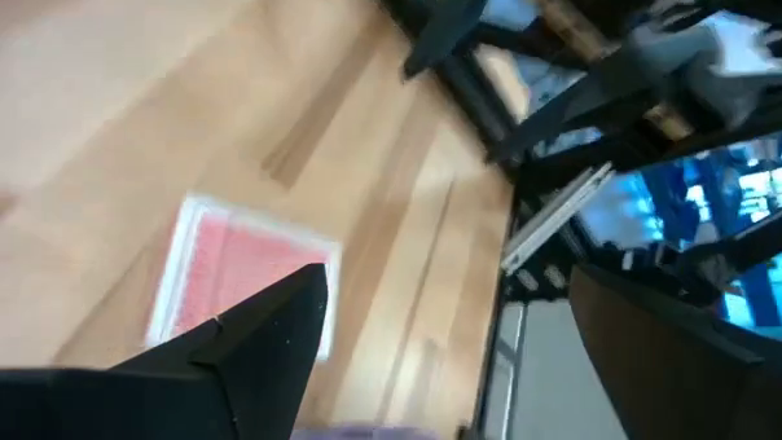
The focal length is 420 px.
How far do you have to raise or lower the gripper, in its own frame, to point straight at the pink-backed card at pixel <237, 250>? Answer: It's 0.039 m down.
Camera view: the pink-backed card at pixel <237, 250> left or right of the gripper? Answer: For the pink-backed card at pixel <237, 250>, it's left.
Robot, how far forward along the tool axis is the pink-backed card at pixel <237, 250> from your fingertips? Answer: Close to 0.102 m.
